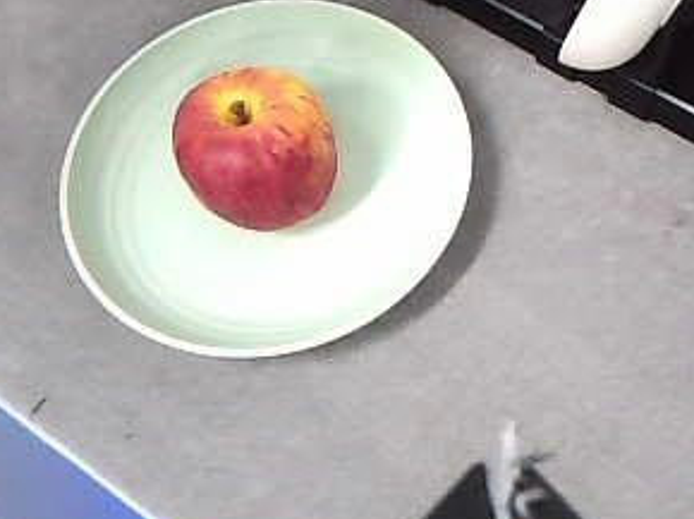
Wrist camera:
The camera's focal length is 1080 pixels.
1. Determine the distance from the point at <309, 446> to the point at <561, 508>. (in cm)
38.5
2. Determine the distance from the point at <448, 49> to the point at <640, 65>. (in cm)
11.1
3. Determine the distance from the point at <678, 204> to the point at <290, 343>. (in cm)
19.8
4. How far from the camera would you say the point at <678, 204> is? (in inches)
20.1
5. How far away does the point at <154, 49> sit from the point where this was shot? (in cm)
57.2
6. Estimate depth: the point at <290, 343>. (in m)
0.492
